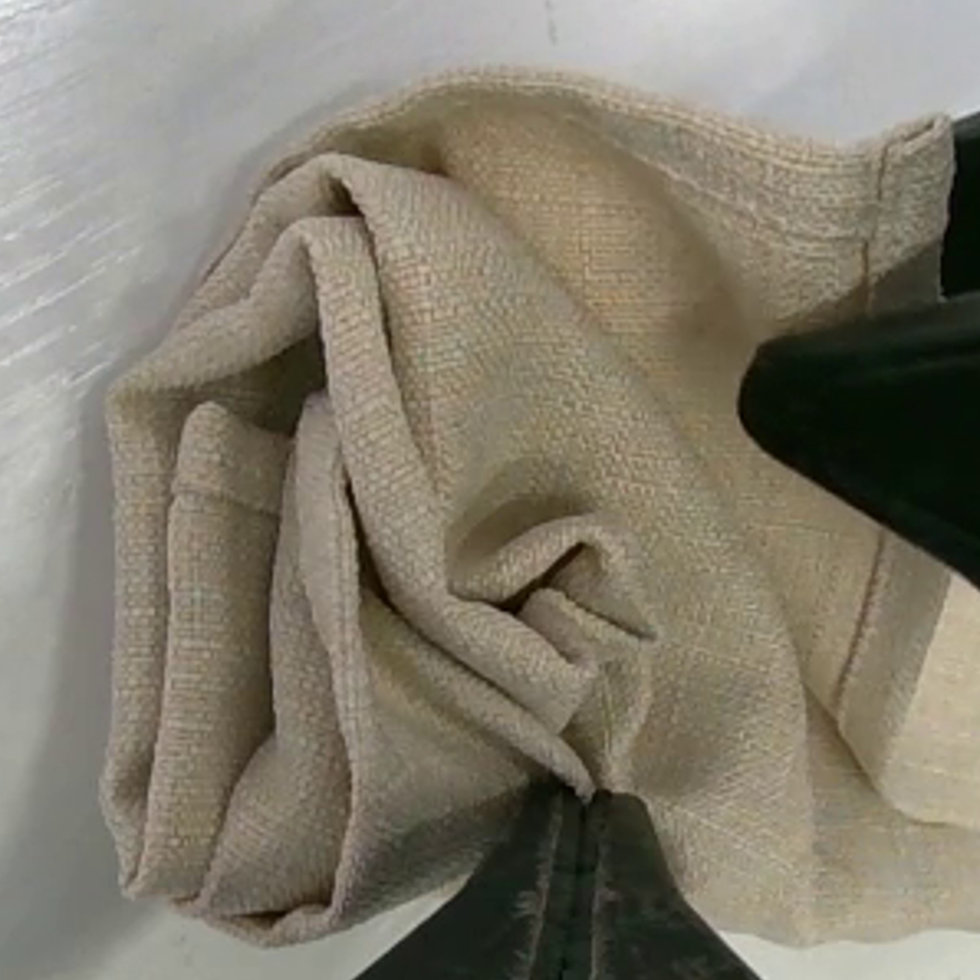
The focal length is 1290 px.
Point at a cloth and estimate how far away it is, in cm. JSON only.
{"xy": [455, 534], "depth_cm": 13.3}
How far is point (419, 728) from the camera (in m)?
0.13
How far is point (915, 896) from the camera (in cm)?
20.6
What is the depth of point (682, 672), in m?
0.16
